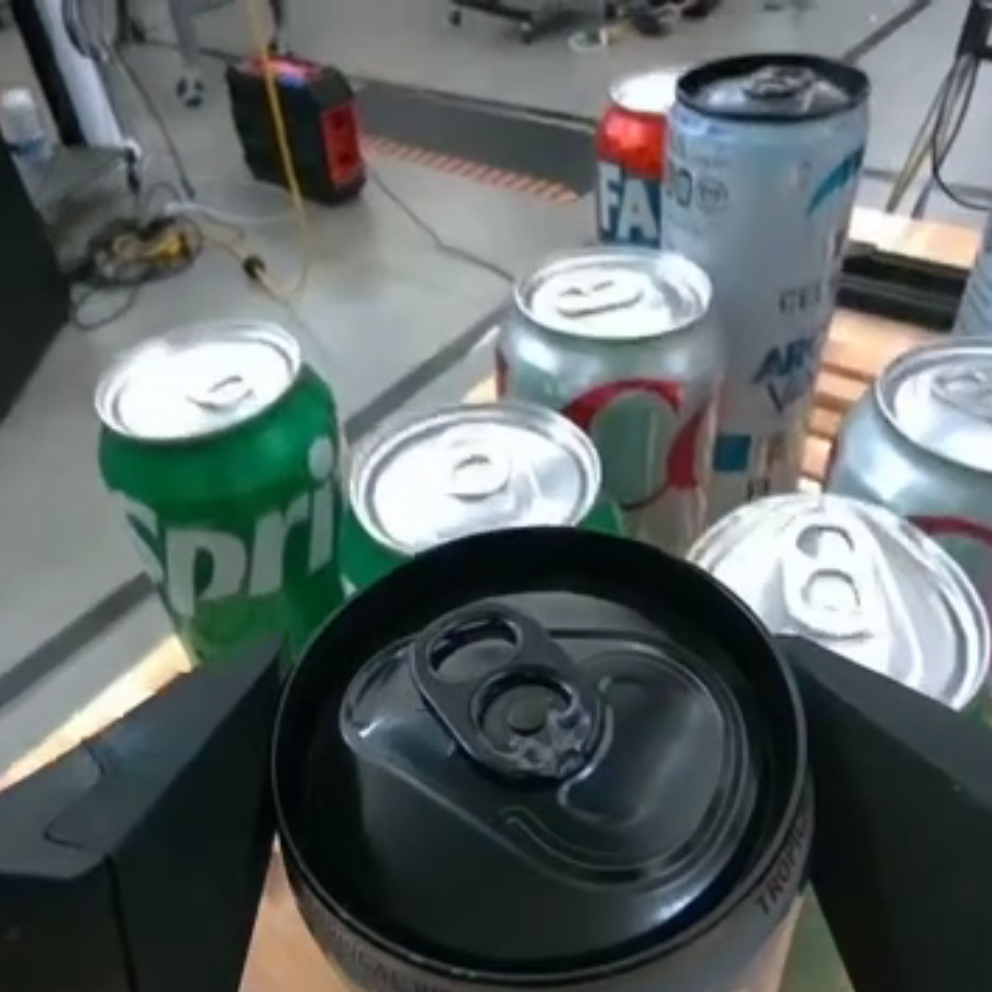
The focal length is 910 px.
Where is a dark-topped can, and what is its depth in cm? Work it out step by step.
Position in the image: (539, 772)
Edge pixels: (273, 767), (805, 767)
Span in pixels = 805 - 273 = 532 px
Real span: about 5.2 cm
Distance = focal length * real span / span in pixels = 910 * 5.2 / 532 = 8.9 cm
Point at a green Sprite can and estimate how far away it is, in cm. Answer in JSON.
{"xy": [839, 573], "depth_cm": 15.9}
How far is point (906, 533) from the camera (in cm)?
16.7
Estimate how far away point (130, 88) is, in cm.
342.8
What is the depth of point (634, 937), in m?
0.077
